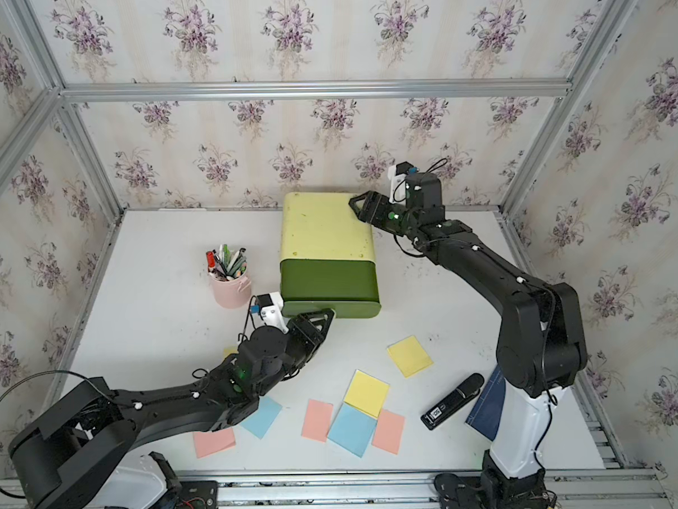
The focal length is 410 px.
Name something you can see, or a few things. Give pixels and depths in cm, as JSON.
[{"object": "pens in cup", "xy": [223, 263], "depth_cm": 98.1}, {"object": "pink pen cup", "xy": [234, 293], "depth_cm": 96.2}]
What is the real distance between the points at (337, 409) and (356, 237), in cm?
35.9
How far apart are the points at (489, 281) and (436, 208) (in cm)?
20.1
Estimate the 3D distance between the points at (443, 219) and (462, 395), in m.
0.362
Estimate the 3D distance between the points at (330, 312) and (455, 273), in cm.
24.0
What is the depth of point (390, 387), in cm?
88.7
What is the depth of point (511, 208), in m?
1.246
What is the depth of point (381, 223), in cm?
85.4
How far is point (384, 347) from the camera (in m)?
0.946
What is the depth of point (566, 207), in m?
1.040
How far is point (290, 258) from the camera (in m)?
0.841
